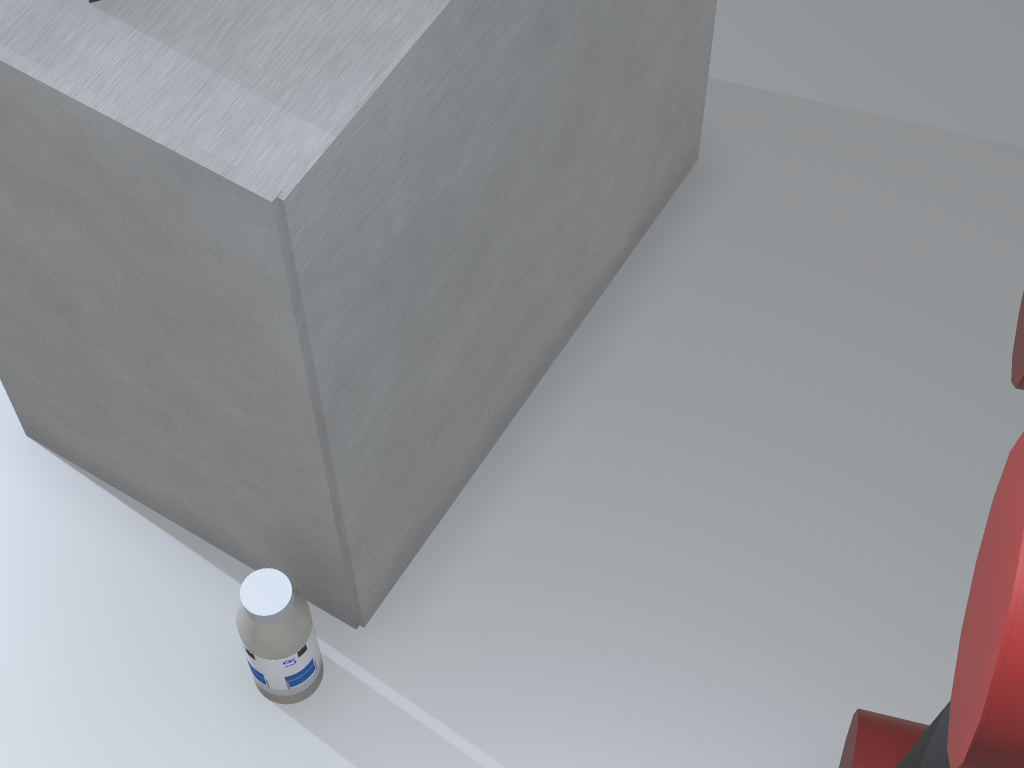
What's the camera-distance offset of the spot at pixel (644,181) beyond the spot at pixel (262,466), in meters?
0.22m more distance.
What's the camera-distance offset of the spot at pixel (797,89) beyond the bottle at (278,637), in meters?
0.32m more distance.
Find the distance between the spot at pixel (665,695) and the camera. (Unit: meters)
1.22m.
